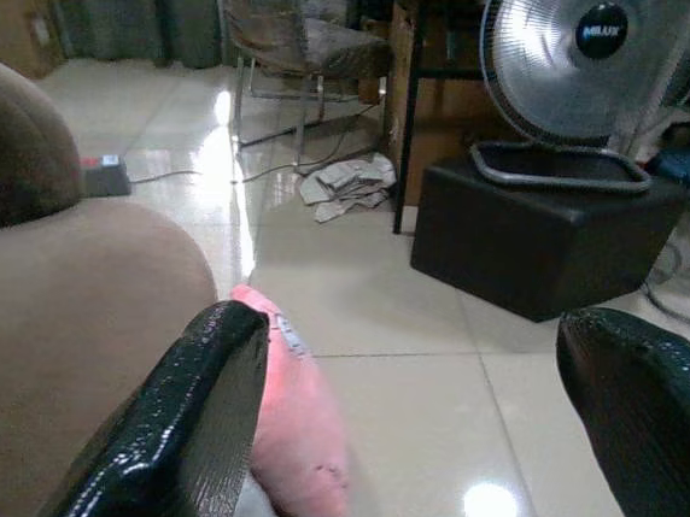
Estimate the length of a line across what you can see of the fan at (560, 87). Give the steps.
Real size ≈ 39.9 cm
Edge pixels: (485, 81), (686, 98)
Apparent size = √((686 - 485)² + (98 - 81)²) = 202 px
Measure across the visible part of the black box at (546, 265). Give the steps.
Real size ≈ 30.2 cm
Edge pixels: (541, 320), (554, 190)
Apparent size = √((554 - 541)² + (320 - 190)²) = 131 px
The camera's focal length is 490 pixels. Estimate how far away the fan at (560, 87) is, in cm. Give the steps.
Depth = focal length · real size / apparent size = 490 · 39.9 / 202 = 96.8 cm
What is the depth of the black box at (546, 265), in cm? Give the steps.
Depth = focal length · real size / apparent size = 490 · 30.2 / 131 = 113.0 cm
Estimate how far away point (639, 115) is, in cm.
100.0
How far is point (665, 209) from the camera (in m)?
1.087
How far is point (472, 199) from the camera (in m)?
1.077
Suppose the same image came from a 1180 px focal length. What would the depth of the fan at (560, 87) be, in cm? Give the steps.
Depth = focal length · real size / apparent size = 1180 · 39.9 / 202 = 233.1 cm
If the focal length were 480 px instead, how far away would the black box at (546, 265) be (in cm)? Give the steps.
Depth = focal length · real size / apparent size = 480 · 30.2 / 131 = 110.7 cm
